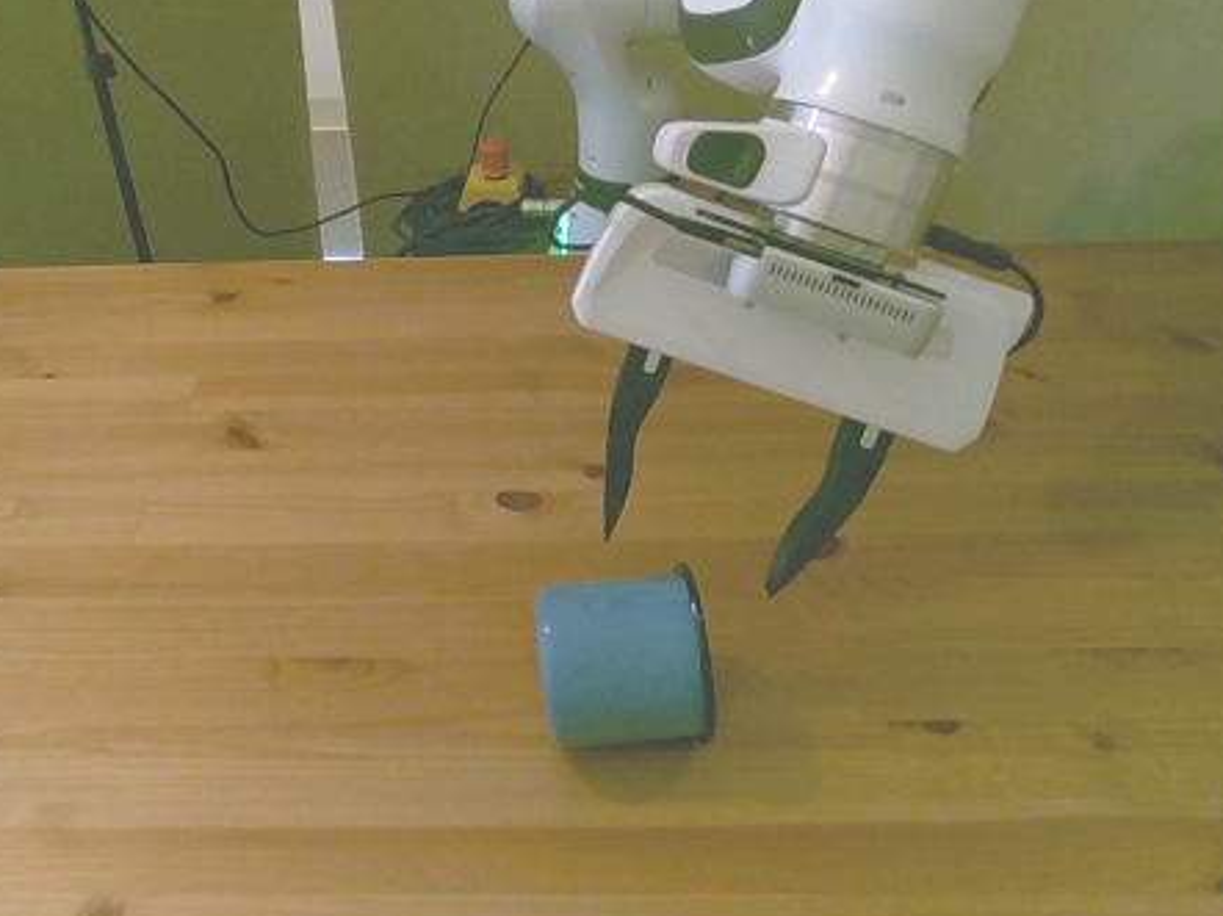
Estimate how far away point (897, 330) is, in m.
0.498
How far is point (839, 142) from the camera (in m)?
0.460
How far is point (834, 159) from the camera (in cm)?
46.1
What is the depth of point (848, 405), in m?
0.506
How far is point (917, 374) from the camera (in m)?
0.498
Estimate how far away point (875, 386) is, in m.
0.501
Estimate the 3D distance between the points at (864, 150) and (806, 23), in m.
0.068
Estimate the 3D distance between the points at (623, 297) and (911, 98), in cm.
14.8
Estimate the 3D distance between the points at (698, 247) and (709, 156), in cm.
4.5
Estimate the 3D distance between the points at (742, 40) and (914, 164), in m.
0.103
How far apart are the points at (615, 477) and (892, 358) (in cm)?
13.9
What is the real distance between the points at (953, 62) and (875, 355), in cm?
13.2
